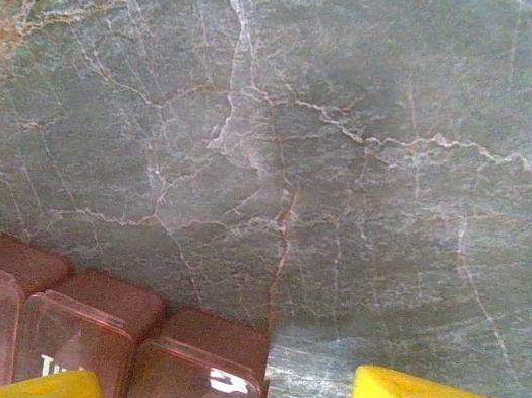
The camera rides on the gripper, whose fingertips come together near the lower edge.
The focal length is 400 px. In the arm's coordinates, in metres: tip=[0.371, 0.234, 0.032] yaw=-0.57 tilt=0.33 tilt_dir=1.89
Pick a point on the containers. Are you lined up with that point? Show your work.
Containers: pixel (96, 330)
Spot straight below the gripper: (223, 384)
Error right in the picture: about -0.026 m
Error up in the picture: about 0.015 m
Picture right, in the arm's axes = (cos(yaw), sin(yaw)) = (cos(-0.57), sin(-0.57)) = (0.842, -0.540)
Picture up, in the arm's axes = (-sin(yaw), cos(yaw)) = (0.540, 0.842)
Move = error right * picture right + error up * picture up = -0.026 * (0.842, -0.540) + 0.015 * (0.540, 0.842) = (-0.014, 0.027) m
Goal = tip + move = (0.371, 0.234) + (-0.014, 0.027) = (0.357, 0.261) m
Distance to move = sqrt((-0.014)^2 + 0.027^2) = 0.030 m
Lined up (within 0.02 m)? 0.030 >= 0.02, so no
